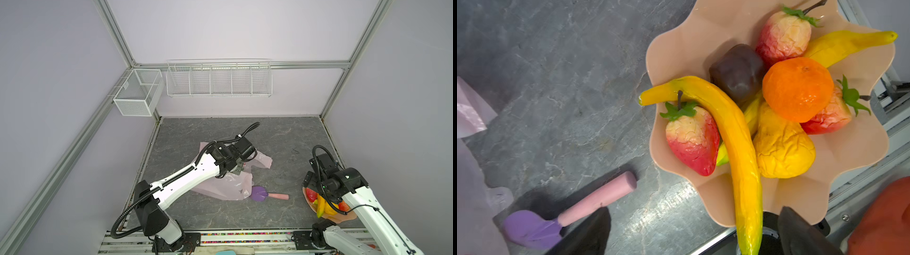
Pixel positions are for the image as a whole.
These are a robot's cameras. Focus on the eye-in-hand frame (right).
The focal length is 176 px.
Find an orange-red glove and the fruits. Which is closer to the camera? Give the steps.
Orange-red glove: at (896, 223), depth ≈ 23.1 cm
Fruits: at (796, 90), depth ≈ 15.8 cm
Depths: 15.8 < 23.1
Closer to the camera: fruits
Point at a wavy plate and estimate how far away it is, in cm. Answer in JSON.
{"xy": [712, 19], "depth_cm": 19.6}
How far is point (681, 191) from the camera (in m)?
0.255
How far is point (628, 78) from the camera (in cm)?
24.2
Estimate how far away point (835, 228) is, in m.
0.255
